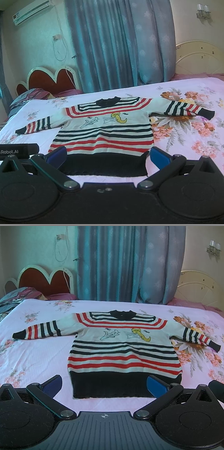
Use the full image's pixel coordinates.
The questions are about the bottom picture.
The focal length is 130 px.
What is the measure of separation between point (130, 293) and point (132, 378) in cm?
167.3

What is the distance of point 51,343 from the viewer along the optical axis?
20.03 inches

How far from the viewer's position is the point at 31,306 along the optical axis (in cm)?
77.5

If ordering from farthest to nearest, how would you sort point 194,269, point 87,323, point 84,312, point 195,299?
point 195,299
point 194,269
point 84,312
point 87,323

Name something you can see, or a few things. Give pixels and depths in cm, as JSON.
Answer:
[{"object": "bed", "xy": [19, 357], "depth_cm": 42.0}]

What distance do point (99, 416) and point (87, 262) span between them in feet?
6.161

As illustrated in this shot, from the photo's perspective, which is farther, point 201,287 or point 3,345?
point 201,287

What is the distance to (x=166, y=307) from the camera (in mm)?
892

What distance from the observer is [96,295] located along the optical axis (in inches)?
73.04

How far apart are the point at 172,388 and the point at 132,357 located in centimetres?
35.7

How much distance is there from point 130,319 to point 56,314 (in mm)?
435

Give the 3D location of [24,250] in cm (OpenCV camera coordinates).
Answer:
(-140.9, -148.0, 138.8)

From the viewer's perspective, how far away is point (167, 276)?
157.2cm

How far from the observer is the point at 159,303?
1.782 metres

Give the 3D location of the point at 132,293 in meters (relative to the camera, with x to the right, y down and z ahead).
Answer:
(0.308, -0.652, 1.795)

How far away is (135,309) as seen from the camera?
0.822 meters

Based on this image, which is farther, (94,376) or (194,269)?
(194,269)

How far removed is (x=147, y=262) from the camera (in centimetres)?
147.9
